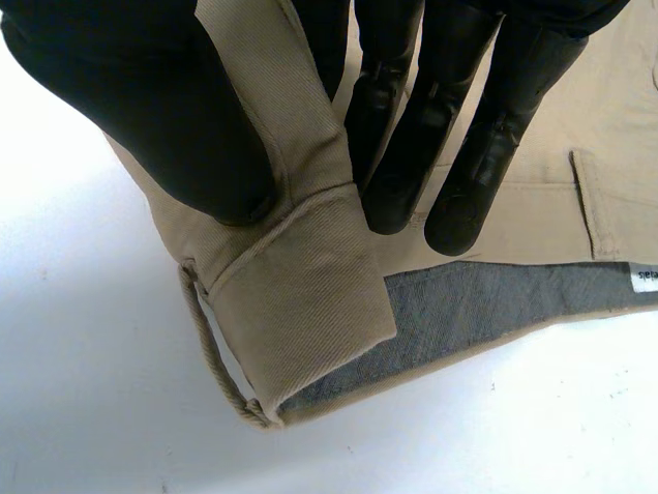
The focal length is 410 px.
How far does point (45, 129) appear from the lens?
144mm

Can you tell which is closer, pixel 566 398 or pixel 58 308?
pixel 58 308

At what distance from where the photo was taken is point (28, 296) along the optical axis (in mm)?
131

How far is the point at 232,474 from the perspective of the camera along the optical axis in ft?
0.441

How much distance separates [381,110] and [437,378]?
10.5 centimetres

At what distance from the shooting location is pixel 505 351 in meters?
0.177

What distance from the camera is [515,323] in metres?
0.180

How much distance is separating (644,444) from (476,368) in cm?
9.9

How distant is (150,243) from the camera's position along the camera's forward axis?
14.4 centimetres

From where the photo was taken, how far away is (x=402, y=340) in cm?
16.0

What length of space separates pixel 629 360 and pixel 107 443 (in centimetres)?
23.4

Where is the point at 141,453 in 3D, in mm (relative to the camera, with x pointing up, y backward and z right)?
(-66, -130, -60)

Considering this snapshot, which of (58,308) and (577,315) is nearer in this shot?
(58,308)

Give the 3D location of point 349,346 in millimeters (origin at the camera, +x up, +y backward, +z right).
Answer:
(-24, -100, 5)

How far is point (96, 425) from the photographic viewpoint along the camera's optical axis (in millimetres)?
128

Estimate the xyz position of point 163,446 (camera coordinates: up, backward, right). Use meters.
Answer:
(-0.065, -0.132, -0.054)

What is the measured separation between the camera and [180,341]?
0.140 meters

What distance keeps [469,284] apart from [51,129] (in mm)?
175

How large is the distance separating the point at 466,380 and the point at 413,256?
0.055 meters

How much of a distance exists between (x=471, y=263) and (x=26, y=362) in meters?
0.171

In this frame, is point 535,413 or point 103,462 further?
point 535,413
